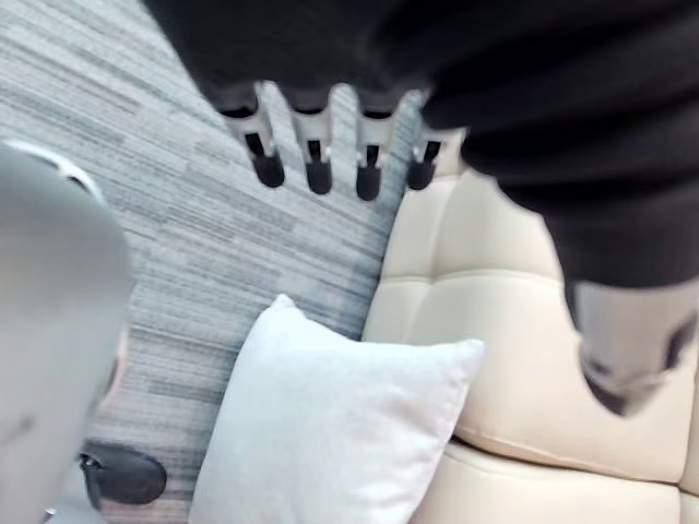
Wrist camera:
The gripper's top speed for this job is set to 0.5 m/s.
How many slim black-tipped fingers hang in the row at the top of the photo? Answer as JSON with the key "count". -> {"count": 4}
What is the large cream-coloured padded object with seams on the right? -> a sofa
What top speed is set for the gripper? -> The gripper's top speed is set to 0.5 m/s.
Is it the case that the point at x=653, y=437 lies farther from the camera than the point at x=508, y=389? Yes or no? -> Yes
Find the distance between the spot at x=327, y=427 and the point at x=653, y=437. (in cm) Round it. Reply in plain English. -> I get 47cm.
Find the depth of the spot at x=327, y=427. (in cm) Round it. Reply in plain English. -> Around 32cm.
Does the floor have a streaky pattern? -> Yes, the floor has a streaky grey pattern.
